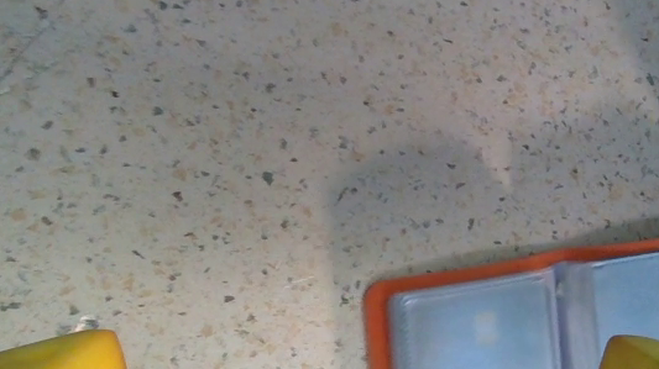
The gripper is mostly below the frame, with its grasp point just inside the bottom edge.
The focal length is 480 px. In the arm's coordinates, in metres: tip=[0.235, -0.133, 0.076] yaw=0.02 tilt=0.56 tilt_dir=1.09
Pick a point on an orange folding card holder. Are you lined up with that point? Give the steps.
Orange folding card holder: pixel (376, 298)
Going straight down, the gripper lands at: (302, 291)
Gap right in the picture ≈ 0.025 m
Gap up in the picture ≈ -0.003 m
Picture right, in the arm's axes = (cos(yaw), sin(yaw)) = (cos(0.02), sin(0.02)) = (1.000, 0.020)
Picture up, in the arm's axes = (-sin(yaw), cos(yaw)) = (-0.020, 1.000)
Move = gap right × picture right + gap up × picture up = 0.025 × (1.000, 0.020) + (-0.003) × (-0.020, 1.000) = (0.025, -0.003) m
Goal = tip + move = (0.235, -0.133) + (0.025, -0.003) = (0.260, -0.136) m
Length of the move = √(0.025² + (-0.003)²) = 0.025 m
Lined up (within 0.02 m)? 0.025 ≥ 0.02, so no
